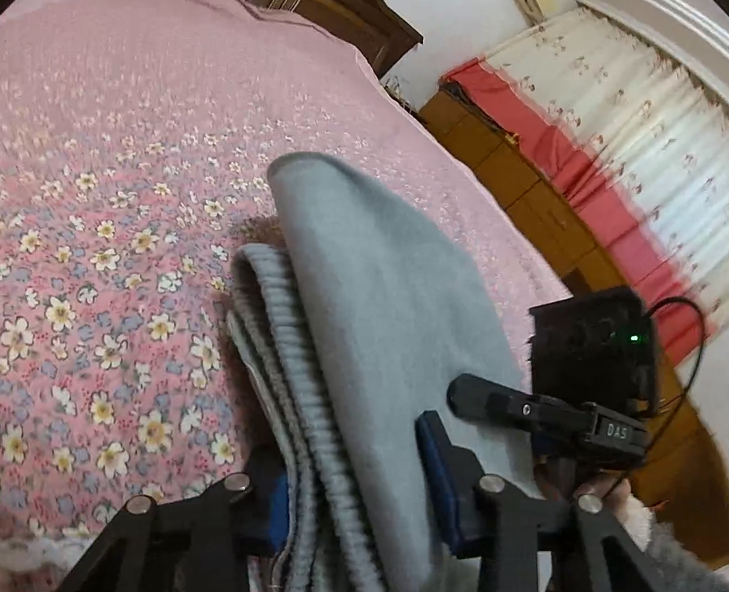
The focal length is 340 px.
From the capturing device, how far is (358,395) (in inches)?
3.94

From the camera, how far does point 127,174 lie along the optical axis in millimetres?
136

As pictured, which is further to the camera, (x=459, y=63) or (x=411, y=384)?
(x=459, y=63)

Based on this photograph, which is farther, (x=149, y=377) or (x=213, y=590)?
(x=149, y=377)

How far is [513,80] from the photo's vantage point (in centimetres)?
229.3

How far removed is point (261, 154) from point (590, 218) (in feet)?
7.808

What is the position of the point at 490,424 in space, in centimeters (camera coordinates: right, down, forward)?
(6.1, 6.1, 14.8)

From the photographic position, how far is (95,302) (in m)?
0.092

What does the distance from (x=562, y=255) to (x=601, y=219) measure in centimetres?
46.2

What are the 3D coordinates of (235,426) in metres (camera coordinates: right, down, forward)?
(-0.044, 0.043, 0.102)

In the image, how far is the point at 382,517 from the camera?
0.275 feet

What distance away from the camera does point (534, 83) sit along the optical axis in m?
2.198

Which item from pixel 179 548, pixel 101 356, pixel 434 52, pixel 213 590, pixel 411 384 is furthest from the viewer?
pixel 434 52

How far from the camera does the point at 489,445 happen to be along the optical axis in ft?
0.462

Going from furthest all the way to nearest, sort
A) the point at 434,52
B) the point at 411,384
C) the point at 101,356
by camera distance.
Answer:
the point at 434,52
the point at 411,384
the point at 101,356

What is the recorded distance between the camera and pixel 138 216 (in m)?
0.126

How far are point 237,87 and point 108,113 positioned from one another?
0.194m

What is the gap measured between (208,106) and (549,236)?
218.1 centimetres

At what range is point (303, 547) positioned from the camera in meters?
0.083

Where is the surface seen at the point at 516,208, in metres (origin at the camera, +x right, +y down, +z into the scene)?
(1.036, -0.619, 2.123)

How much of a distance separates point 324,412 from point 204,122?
23.3 centimetres

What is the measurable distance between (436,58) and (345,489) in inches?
121.36

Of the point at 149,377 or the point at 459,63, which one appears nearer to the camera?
the point at 149,377
